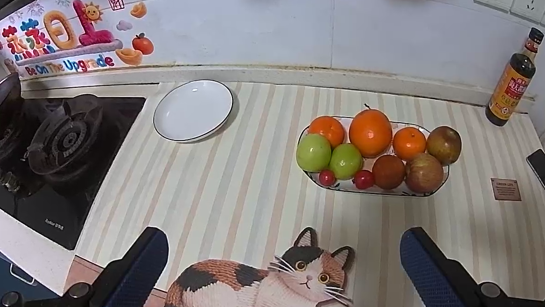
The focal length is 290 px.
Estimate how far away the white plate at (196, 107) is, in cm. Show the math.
Real span ≈ 17.9 cm
Edges: (154, 127), (232, 95)
Apparent span = √((232 − 154)² + (127 − 95)²) = 84 px
Depth = focal length × real span / apparent span = 290 × 17.9 / 84 = 61.8 cm
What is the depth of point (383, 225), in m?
0.424
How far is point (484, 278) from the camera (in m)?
0.343
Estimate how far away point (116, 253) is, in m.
0.414
